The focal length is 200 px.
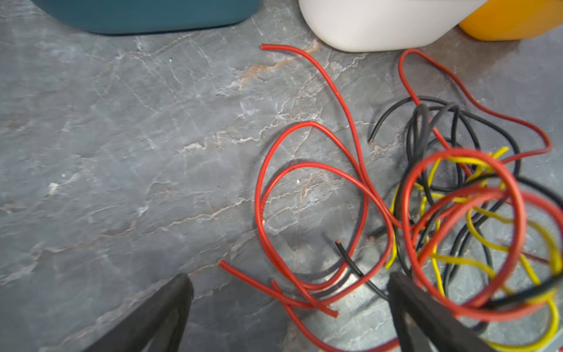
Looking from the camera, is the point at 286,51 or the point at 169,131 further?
the point at 286,51

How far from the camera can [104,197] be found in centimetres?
10.8

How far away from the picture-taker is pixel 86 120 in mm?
112

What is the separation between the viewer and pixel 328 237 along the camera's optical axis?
0.436 ft

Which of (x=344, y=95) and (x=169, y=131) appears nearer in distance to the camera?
(x=169, y=131)

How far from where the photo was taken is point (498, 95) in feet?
0.662

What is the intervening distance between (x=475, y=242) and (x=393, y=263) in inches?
3.19

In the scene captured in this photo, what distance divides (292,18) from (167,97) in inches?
4.42

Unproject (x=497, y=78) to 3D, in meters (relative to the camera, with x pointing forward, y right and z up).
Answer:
(0.206, 0.221, 0.092)

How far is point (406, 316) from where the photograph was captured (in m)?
0.082

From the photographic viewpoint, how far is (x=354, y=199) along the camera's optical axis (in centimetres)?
14.2

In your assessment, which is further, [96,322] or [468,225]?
[468,225]

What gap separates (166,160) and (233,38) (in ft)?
0.307

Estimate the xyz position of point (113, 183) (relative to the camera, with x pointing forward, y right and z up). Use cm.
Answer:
(11.0, -9.6, -0.5)

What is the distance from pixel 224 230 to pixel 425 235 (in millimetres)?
132

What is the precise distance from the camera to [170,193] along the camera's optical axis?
11.6 centimetres

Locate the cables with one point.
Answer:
(466, 150)

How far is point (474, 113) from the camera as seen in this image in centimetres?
18.8
